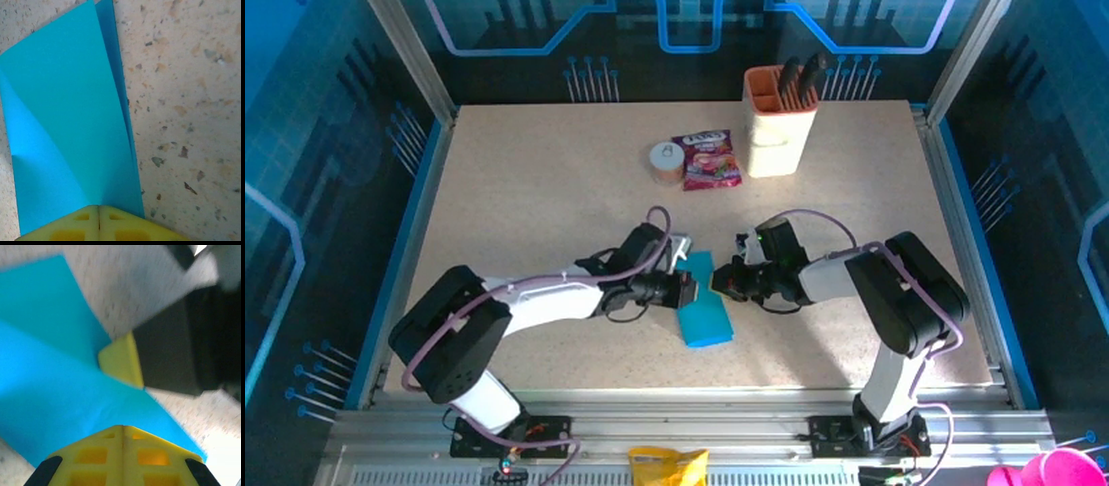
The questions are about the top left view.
in-plane offset from the gripper axis to the sheet at (64, 124): 16 mm to the left / 30 mm up
tool tip to the sheet at (64, 124) along axis: 24 mm
